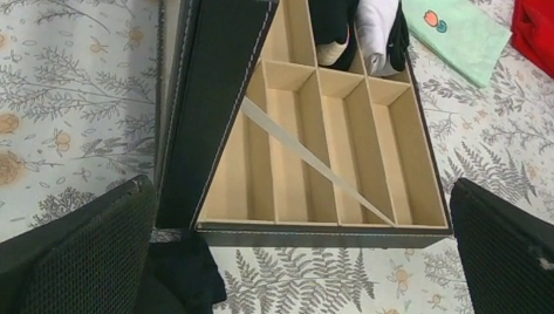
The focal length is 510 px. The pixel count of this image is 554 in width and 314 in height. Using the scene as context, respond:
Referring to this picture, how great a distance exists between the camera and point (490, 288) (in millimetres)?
117

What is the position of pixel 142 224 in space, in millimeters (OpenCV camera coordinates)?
(-37, 18, 142)

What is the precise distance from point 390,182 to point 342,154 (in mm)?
58

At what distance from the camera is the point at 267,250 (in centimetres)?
45.1

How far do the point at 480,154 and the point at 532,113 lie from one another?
145 mm

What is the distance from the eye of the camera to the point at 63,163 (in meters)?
0.418

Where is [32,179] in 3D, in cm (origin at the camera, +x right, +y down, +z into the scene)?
(-18.9, 1.7, 40.4)

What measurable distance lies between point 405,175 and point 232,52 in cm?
36.9

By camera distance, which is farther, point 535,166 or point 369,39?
point 535,166

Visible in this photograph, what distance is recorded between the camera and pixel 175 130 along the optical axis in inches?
10.22

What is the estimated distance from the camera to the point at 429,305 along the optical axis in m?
0.487

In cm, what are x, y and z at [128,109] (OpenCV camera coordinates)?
(-13.2, -4.3, 45.9)

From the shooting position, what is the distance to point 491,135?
0.630 meters

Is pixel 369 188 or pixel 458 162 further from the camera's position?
pixel 458 162

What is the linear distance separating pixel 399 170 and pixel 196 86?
36.0cm

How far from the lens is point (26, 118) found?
42.2 cm

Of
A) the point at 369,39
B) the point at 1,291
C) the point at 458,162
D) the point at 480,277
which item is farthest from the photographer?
the point at 458,162

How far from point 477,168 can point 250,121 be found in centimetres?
28.9

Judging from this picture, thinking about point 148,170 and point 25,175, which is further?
point 148,170

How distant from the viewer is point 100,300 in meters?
0.115

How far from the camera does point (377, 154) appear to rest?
1.656 feet

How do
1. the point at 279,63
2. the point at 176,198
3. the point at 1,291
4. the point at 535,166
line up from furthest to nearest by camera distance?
the point at 535,166, the point at 279,63, the point at 176,198, the point at 1,291

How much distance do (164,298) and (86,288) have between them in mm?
232
